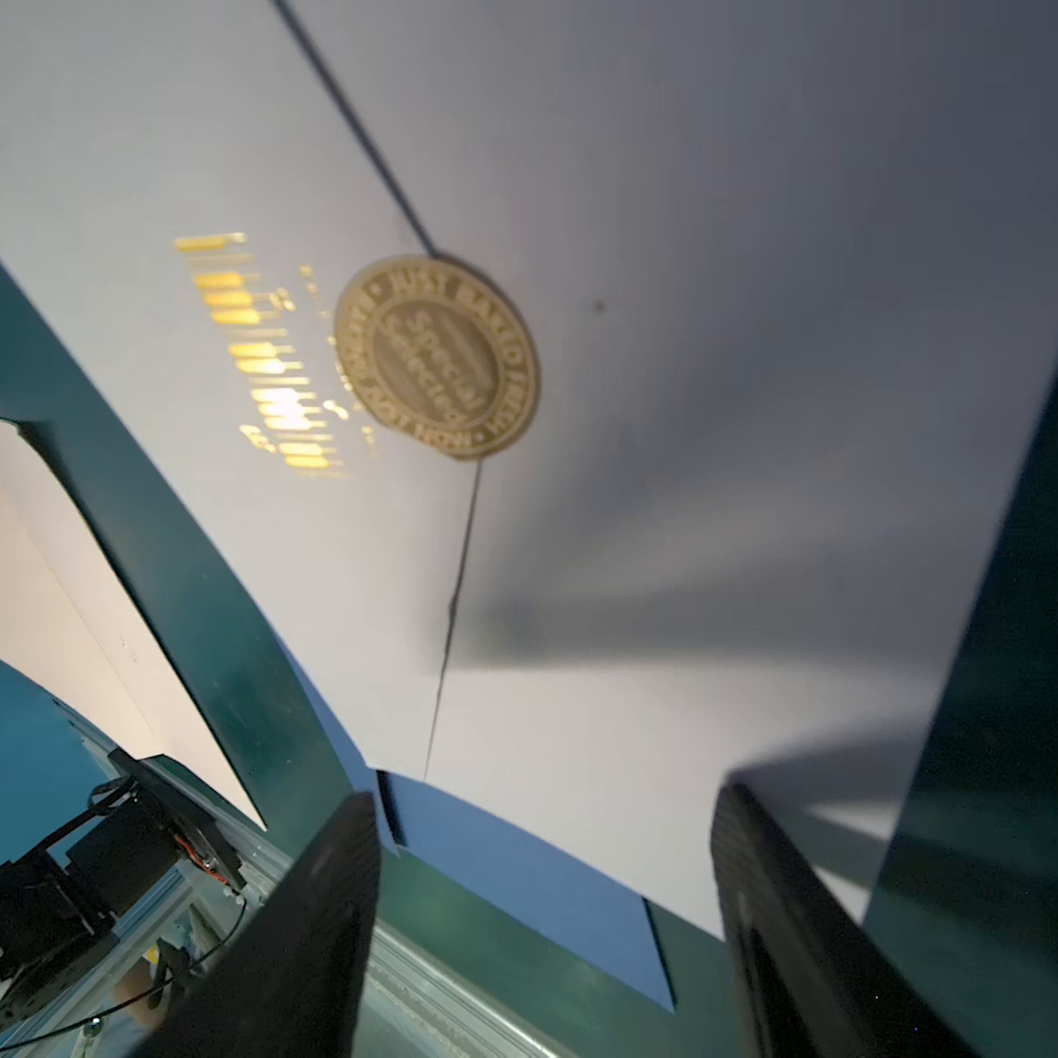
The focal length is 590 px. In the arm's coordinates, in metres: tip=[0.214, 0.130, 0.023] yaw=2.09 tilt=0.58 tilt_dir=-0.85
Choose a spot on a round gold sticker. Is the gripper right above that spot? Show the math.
Round gold sticker: at (437, 355)
Where the gripper would land: (593, 742)
Offset right in the image ≈ -0.026 m
Offset up in the image ≈ 0.065 m
Image right, in the arm's axes = (cos(yaw), sin(yaw)) = (cos(2.09), sin(2.09)) = (-0.496, 0.868)
Image up, in the arm's axes = (-sin(yaw), cos(yaw)) = (-0.868, -0.496)
Move = offset right * image right + offset up * image up = -0.026 * (-0.496, 0.868) + 0.065 * (-0.868, -0.496) = (-0.044, -0.055) m
Target = tip + move = (0.214, 0.130) + (-0.044, -0.055) = (0.170, 0.075) m
Distance to move = sqrt((-0.044)^2 + (-0.055)^2) = 0.070 m
Lined up (within 0.02 m)? 0.070 >= 0.02, so no
